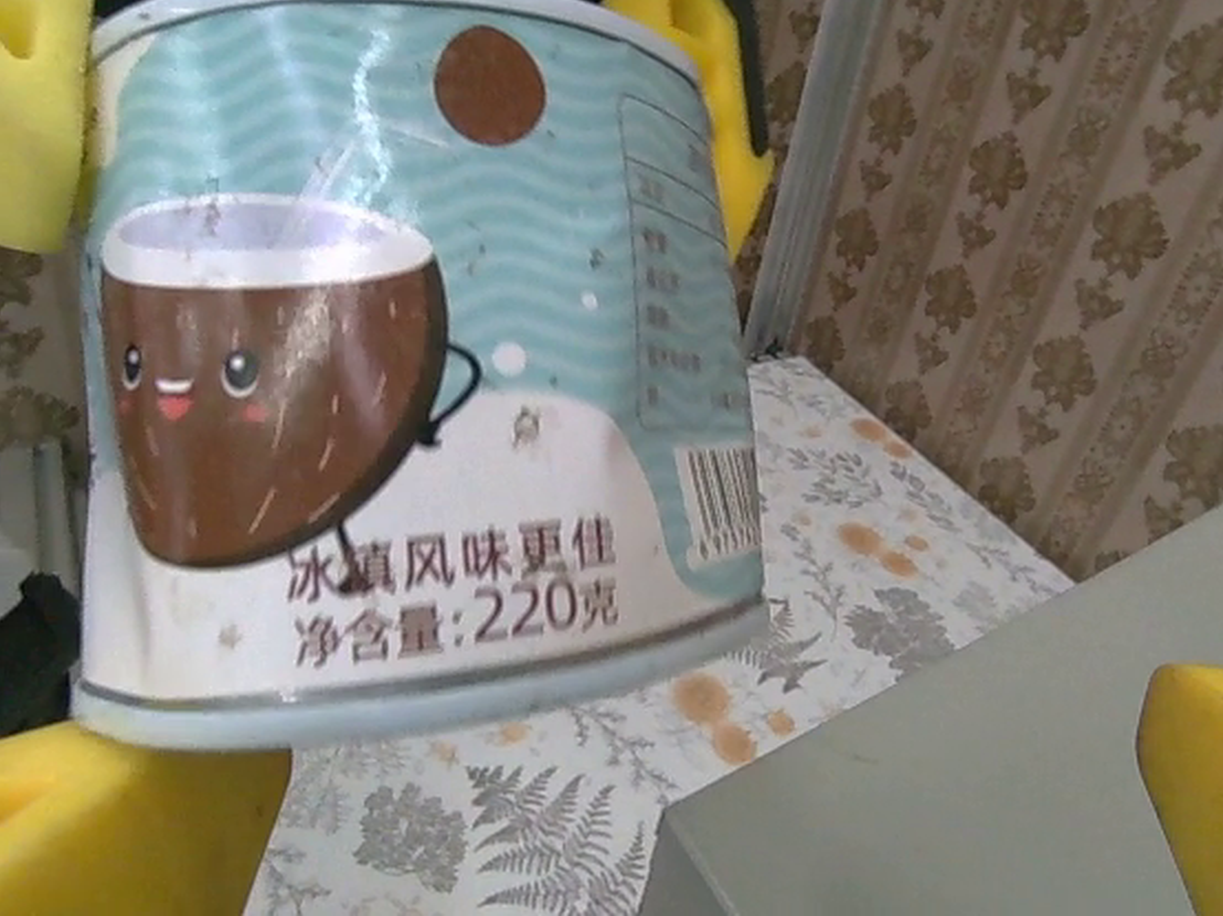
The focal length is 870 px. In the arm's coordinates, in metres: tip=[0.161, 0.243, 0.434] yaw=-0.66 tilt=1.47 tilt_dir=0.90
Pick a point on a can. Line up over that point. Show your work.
Can: at (424, 462)
Spot straight below the gripper: (714, 714)
Gap right in the picture ≈ -0.029 m
Gap up in the picture ≈ -0.005 m (measured parallel to the ground, though from here the point appears above the landing spot)
Picture right, in the arm's axes = (cos(yaw), sin(yaw)) = (cos(-0.66), sin(-0.66)) = (0.790, -0.613)
Picture up, in the arm's axes = (-sin(yaw), cos(yaw)) = (0.613, 0.790)
Move = gap right × picture right + gap up × picture up = -0.029 × (0.790, -0.613) + (-0.005) × (0.613, 0.790) = (-0.026, 0.014) m
New position = tip + move = (0.161, 0.243) + (-0.026, 0.014) = (0.135, 0.257) m
Distance to move = √((-0.026)² + 0.014²) = 0.030 m
Lined up to begin with (within 0.02 m)? 0.030 ≥ 0.02, so no
